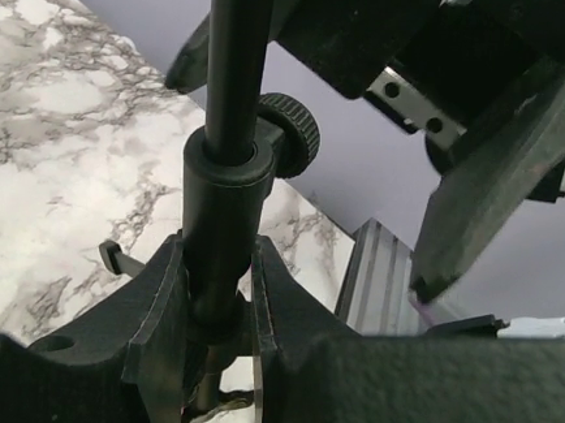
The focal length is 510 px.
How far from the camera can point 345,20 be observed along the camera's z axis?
0.556ft

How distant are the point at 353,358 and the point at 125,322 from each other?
58 millimetres

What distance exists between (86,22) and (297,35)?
17.98 inches

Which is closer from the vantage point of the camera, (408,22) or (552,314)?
(408,22)

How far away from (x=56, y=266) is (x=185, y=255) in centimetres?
26.4

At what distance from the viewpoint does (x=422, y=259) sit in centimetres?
13.0

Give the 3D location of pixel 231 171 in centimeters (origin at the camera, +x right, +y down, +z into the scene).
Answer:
(-1.1, -0.8, 10.3)

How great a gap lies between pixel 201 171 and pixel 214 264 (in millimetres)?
28

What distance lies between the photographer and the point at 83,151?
429mm

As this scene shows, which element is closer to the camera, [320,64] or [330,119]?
[320,64]

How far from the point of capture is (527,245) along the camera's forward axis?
2.041 ft

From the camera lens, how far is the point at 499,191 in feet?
0.402

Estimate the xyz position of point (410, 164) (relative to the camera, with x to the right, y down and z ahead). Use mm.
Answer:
(152, -57, 619)

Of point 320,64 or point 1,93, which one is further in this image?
point 1,93

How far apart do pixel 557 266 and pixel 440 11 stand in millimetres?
544

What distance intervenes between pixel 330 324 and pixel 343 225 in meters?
0.605

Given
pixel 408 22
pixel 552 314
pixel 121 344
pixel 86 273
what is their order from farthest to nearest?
pixel 552 314 → pixel 86 273 → pixel 408 22 → pixel 121 344

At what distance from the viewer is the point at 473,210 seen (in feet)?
0.407

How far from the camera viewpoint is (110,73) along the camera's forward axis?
1.693 ft

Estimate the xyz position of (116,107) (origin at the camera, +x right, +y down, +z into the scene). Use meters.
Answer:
(-0.165, -0.104, 0.492)

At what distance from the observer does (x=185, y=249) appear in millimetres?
123

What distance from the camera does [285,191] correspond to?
0.595m

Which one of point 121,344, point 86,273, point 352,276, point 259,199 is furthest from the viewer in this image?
point 352,276
